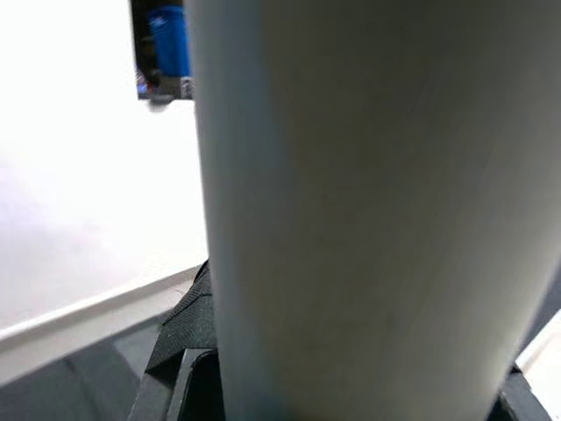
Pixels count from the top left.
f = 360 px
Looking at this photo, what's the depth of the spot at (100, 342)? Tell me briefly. Looks like 32.4 cm.
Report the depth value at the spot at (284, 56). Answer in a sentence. It's 4.0 cm away.
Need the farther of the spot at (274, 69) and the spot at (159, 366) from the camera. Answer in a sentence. That's the spot at (159, 366).
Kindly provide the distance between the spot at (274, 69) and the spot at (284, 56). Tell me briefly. Roughly 0.2 cm.
